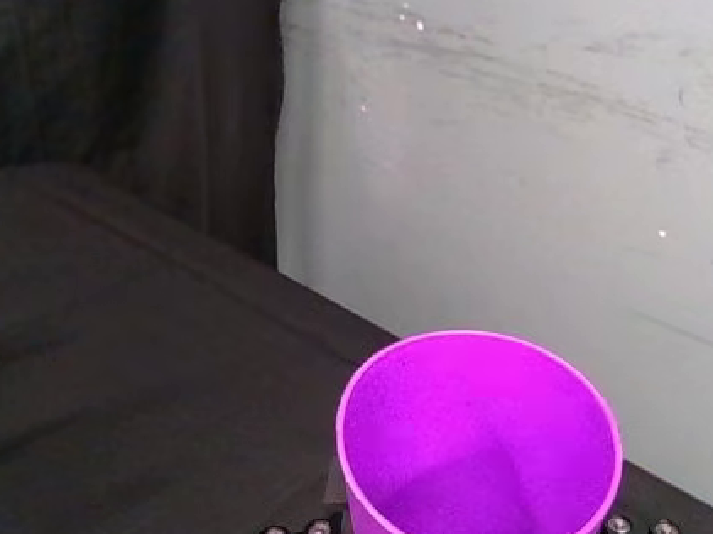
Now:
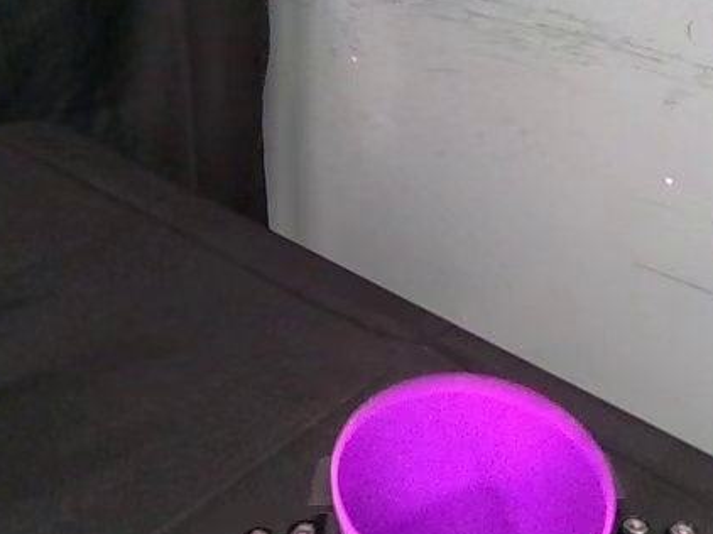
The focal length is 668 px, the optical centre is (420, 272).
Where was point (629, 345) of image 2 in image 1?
[624, 388]
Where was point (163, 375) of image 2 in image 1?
[188, 417]
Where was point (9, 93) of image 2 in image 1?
[34, 137]
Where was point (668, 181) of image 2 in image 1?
[661, 234]
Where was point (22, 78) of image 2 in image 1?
[47, 123]
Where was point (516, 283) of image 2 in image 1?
[515, 325]
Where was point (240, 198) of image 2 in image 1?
[251, 238]
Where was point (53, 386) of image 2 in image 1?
[86, 426]
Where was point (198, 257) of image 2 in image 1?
[217, 302]
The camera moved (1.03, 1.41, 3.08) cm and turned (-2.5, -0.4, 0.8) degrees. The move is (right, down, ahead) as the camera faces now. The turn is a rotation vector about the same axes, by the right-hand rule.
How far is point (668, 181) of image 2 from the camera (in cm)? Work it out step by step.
Match in image 1: (661, 234)
Lens distortion: small
Without the rotation = (661, 234) rotated by (2.5, 0.4, -0.8) degrees = (666, 201)
Disparity in y = 201 - 181 = 20 px
Pixels from centre = 201 - 272 = -71 px
Depth = (focal length * move down - pixels from centre * move ahead) / disparity = (668 * 1.41 - (-71) * 3.08) / 20 = (941.88 - (-218.68)) / 20 = 1160.56 / 20 = 58.0 cm
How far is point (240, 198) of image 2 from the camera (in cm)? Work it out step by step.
Match in image 1: (251, 238)
Lens distortion: small
Without the rotation = (251, 238) rotated by (2.5, 0.4, -0.8) degrees = (255, 211)
Disparity in x = 255 - 240 = 15 px
Pixels from centre = 255 - 420 = -165 px
Depth = (focal length * move right - pixels from centre * move ahead) / disparity = (668 * 1.03 - (-165) * 3.08) / 15 = (688.04 - (-508.2)) / 15 = 1196.24 / 15 = 79.7 cm
